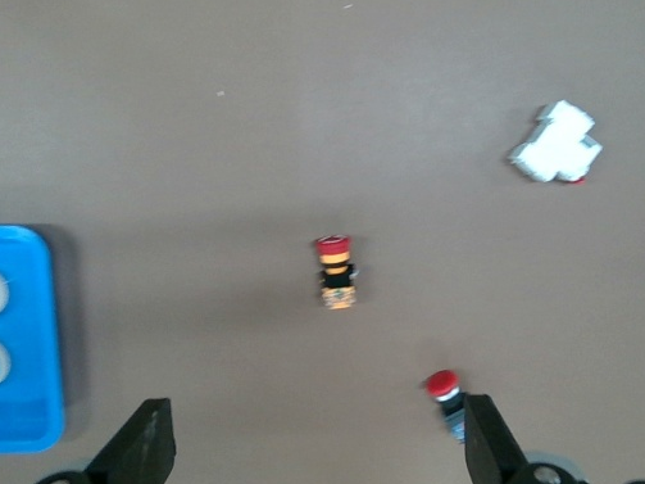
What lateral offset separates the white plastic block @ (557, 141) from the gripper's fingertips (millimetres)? 230 right
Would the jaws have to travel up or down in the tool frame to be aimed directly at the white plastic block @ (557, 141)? up
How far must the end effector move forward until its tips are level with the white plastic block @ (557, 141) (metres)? 0.368
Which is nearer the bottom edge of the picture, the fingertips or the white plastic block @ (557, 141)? the fingertips
